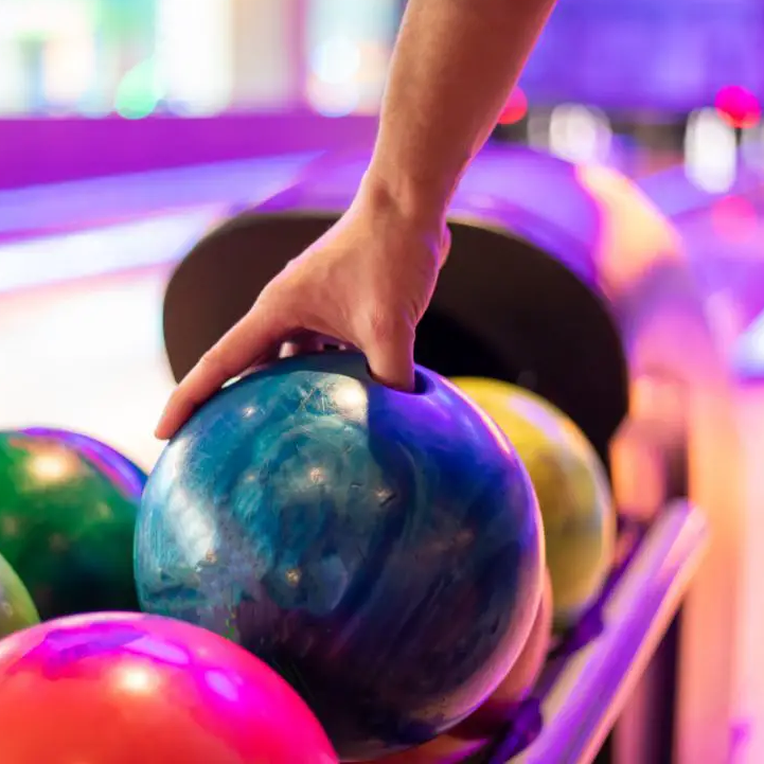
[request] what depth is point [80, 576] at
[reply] 203 centimetres.
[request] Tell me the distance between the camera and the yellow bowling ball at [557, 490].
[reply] 222 centimetres.
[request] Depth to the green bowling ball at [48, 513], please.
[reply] 204 centimetres.
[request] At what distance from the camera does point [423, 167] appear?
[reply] 181 centimetres.
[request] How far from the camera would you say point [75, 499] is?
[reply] 205 centimetres.
